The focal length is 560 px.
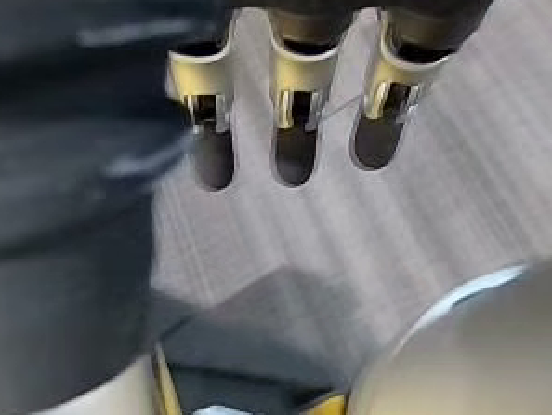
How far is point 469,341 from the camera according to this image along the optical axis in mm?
135

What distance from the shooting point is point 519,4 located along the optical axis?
2.196 ft

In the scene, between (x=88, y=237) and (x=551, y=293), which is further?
(x=551, y=293)

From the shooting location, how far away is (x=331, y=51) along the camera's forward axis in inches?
5.29

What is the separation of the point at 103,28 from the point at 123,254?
0.86 inches

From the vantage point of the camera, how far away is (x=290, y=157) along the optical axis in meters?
0.164

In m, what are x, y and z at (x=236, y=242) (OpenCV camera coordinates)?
(-0.053, 0.048, 0.755)

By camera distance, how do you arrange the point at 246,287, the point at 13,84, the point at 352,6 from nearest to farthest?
1. the point at 13,84
2. the point at 352,6
3. the point at 246,287

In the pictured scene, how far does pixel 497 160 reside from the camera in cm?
62.2

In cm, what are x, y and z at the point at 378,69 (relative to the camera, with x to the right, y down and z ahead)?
(2.4, -3.3, 13.9)

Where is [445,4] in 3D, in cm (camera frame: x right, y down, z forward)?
(2.7, -3.2, 9.4)

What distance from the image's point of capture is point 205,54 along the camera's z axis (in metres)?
0.115

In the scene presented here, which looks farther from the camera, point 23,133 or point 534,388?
point 534,388

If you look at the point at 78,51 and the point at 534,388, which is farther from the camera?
the point at 534,388

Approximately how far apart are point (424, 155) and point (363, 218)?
0.333ft

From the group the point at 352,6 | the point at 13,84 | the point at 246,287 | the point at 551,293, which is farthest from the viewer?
the point at 246,287

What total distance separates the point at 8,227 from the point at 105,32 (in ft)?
0.064

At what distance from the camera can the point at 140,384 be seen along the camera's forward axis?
67 mm

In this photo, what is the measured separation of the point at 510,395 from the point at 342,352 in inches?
20.95

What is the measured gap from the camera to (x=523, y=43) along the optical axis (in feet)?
2.138

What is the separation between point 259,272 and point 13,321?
0.673 meters

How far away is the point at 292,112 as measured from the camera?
150 mm

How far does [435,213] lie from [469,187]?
4.5 centimetres
